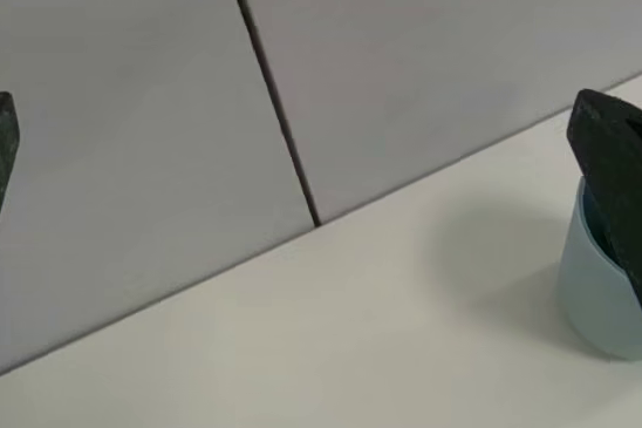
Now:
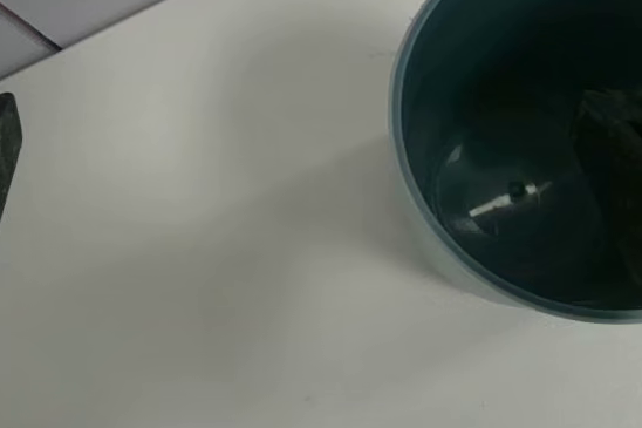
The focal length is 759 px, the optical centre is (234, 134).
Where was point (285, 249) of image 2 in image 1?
[490, 344]
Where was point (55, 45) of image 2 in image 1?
[318, 221]
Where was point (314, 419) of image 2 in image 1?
out of view
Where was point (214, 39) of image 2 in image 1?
[428, 217]
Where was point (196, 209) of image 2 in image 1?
[427, 320]
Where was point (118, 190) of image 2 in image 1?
[373, 310]
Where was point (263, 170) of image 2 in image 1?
[469, 295]
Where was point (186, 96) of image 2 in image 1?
[413, 251]
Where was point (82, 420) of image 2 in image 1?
out of view
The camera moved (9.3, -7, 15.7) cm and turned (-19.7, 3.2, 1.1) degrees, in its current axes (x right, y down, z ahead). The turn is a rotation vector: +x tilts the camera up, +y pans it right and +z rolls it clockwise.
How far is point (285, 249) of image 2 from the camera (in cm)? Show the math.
Same point in image 1: (490, 344)
Lens distortion: small
Without the rotation = (490, 344) rotated by (19.7, -3.2, -1.1) degrees = (437, 72)
Disparity in y = 72 - 249 = -177 px
Pixels from centre = 72 - 134 = -62 px
Depth = (focal length × move down - pixels from centre × move ahead) / disparity = (759 × (-7) - (-62) × 15.7) / (-177) = (-5313 - (-973.4)) / (-177) = -4339.6 / (-177) = 24.5 cm
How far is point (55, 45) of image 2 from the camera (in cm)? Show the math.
Same point in image 1: (318, 221)
Lens distortion: small
Without the rotation = (318, 221) rotated by (19.7, -3.2, -1.1) degrees = (275, -45)
Disparity in x = 275 - 55 = 220 px
Pixels from centre = 275 - 234 = 41 px
Depth = (focal length × move right - pixels from centre × move ahead) / disparity = (759 × 9.3 - 41 × 15.7) / 220 = (7058.7 - 643.7) / 220 = 6415 / 220 = 29.2 cm
